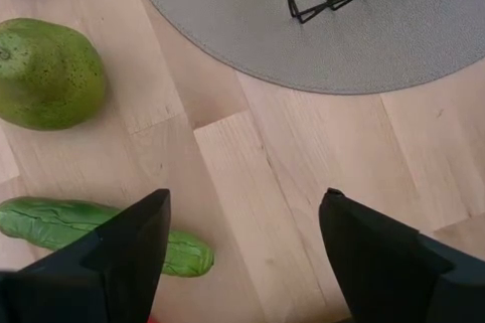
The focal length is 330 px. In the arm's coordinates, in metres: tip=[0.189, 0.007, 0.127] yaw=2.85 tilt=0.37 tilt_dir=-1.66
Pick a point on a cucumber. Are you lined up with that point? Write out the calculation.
Cucumber: pixel (63, 223)
Spot straight below the gripper: (243, 175)
Gap right in the picture ≈ -0.117 m
Gap up in the picture ≈ -0.030 m
Picture right, in the arm's axes = (cos(yaw), sin(yaw)) = (cos(2.85), sin(2.85)) = (-0.958, 0.287)
Picture up, in the arm's axes = (-sin(yaw), cos(yaw)) = (-0.287, -0.958)
Move = gap right * picture right + gap up * picture up = -0.117 * (-0.958, 0.287) + (-0.030) * (-0.287, -0.958) = (0.121, -0.005) m
New position = tip + move = (0.189, 0.007) + (0.121, -0.005) = (0.310, 0.002) m
Length of the move = sqrt(0.121^2 + (-0.005)^2) = 0.121 m
Lined up (within 0.02 m)? 0.121 >= 0.02, so no
